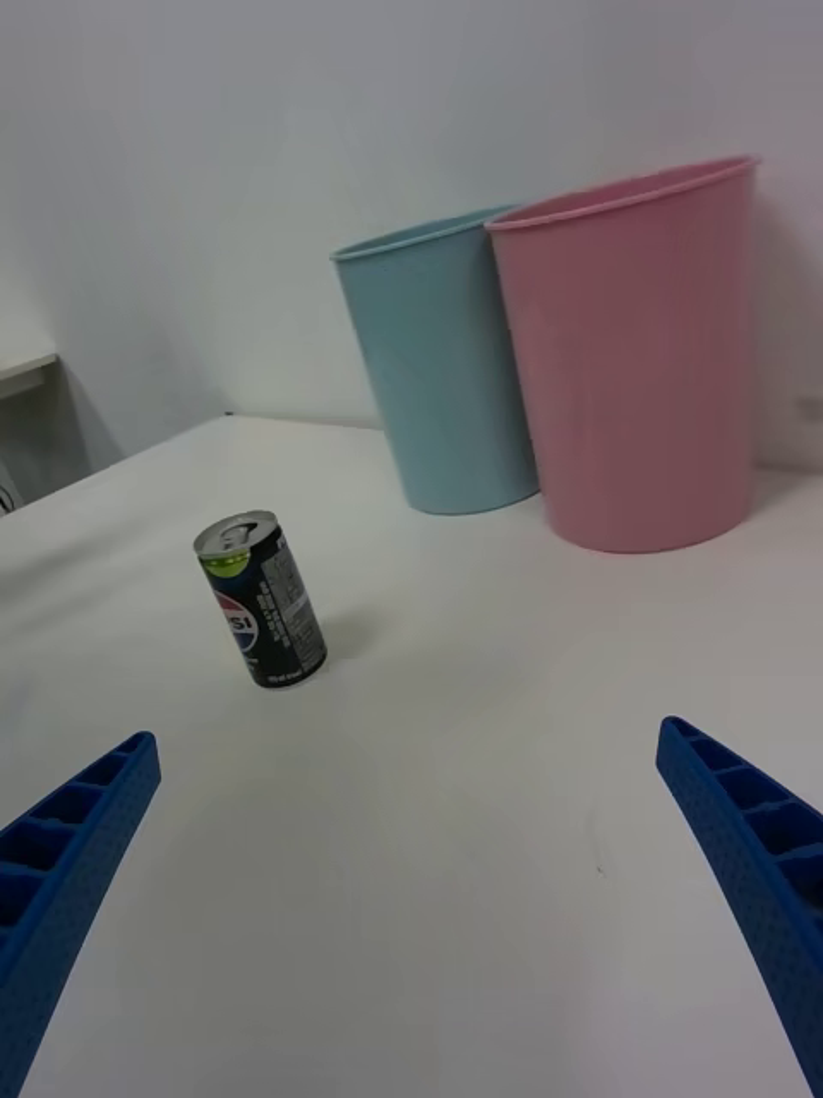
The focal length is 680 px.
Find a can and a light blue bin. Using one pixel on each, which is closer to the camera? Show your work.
Can: at (261, 601), depth ≈ 39.6 cm
Light blue bin: at (443, 361), depth ≈ 51.2 cm
Depths: 39.6 < 51.2
Closer to the camera: can
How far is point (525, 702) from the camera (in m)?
0.364
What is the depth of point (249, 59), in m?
0.702
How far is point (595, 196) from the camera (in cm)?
48.3
